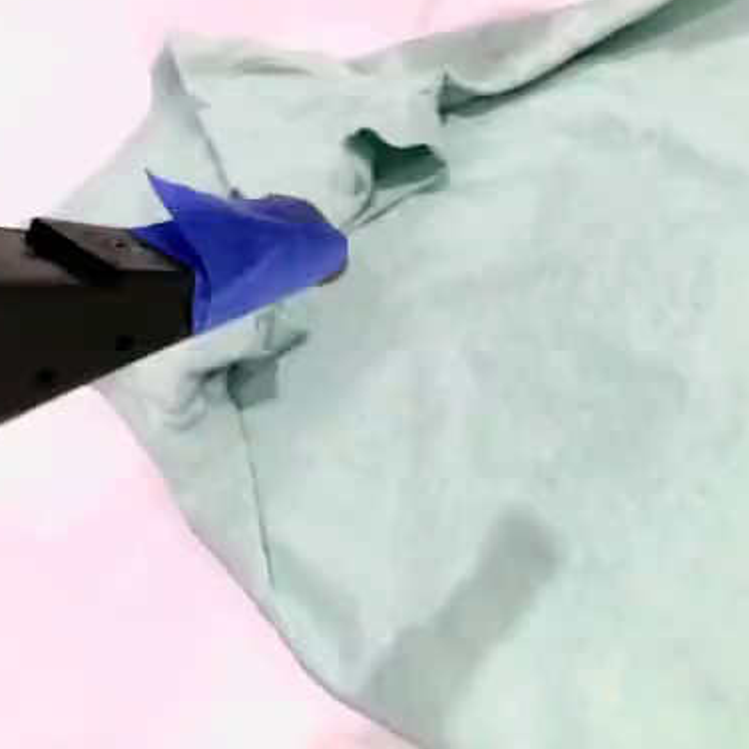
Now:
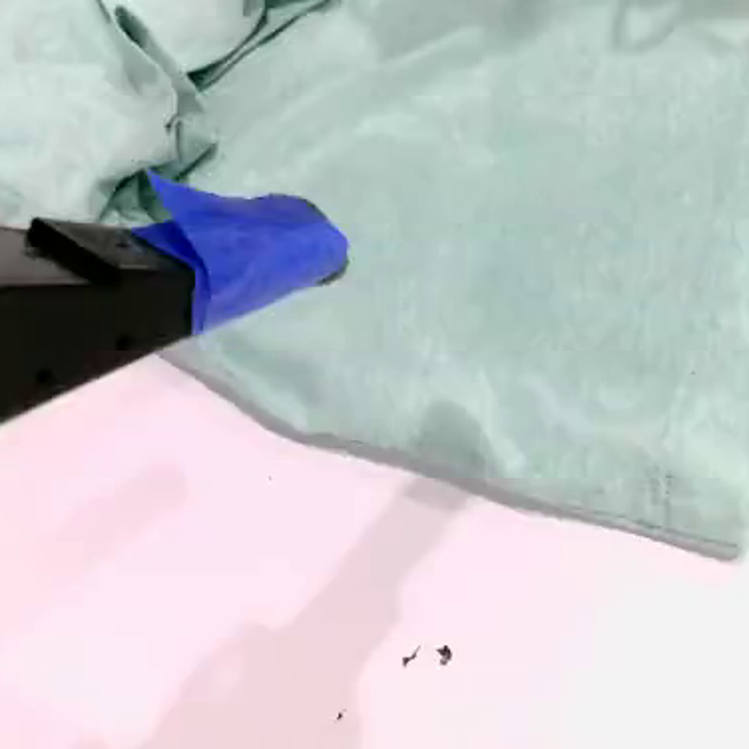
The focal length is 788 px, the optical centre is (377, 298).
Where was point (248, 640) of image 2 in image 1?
out of view
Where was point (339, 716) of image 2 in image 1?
out of view
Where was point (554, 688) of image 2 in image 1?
out of view
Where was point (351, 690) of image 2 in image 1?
out of view
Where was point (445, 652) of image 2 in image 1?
out of view
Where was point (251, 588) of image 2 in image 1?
out of view
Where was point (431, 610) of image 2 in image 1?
out of view
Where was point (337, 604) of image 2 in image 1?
out of view
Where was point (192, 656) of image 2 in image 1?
out of view
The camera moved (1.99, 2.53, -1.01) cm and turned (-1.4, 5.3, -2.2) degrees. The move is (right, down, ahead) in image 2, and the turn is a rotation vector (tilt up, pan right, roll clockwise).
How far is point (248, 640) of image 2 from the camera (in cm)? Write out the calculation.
In image 1: out of view, so can't triangulate
Depth by eye ≈ 14.1 cm
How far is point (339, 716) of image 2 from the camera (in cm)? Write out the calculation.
In image 1: out of view, so can't triangulate
Depth by eye ≈ 13.0 cm
